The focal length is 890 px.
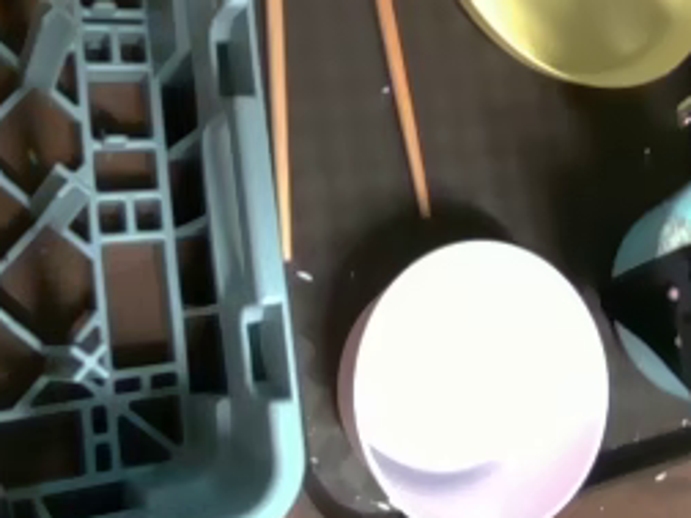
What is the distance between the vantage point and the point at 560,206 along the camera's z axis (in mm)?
440

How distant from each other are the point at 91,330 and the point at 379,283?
125 millimetres

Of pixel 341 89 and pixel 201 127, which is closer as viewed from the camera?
pixel 201 127

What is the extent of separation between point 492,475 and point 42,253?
212 mm

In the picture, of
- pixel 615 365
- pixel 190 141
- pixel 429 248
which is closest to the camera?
pixel 190 141

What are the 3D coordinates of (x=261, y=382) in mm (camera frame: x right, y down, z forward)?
(-26, 39, 286)

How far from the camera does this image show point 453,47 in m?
0.42

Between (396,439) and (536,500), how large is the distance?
64 millimetres

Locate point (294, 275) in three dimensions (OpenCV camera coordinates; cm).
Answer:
(-2.1, 0.7, 38.1)

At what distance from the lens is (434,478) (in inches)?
15.50

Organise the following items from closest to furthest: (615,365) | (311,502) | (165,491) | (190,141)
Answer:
(165,491) → (190,141) → (311,502) → (615,365)

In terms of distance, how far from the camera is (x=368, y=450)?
348mm

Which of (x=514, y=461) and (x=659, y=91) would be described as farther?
(x=659, y=91)

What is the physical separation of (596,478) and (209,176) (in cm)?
24.7

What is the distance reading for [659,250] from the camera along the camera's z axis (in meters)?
0.37

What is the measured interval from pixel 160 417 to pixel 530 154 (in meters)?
0.22

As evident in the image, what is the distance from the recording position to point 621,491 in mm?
440

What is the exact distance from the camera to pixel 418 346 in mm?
393

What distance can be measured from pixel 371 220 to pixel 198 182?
0.09 meters

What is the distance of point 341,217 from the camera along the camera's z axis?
1.286ft

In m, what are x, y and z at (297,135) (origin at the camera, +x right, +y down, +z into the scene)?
(-0.020, -0.054, 0.388)

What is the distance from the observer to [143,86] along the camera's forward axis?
1.160 ft

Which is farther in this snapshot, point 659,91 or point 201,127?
point 659,91
